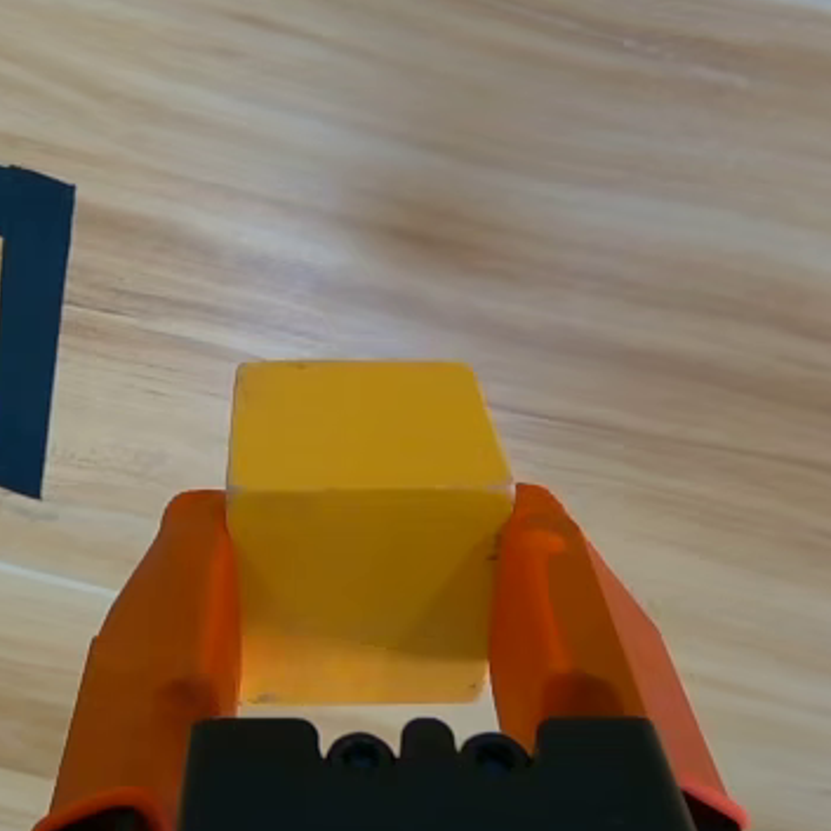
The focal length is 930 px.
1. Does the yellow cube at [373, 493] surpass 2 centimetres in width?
Yes
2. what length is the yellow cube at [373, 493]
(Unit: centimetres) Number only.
5.5
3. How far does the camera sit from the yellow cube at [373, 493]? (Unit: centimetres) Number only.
12.8
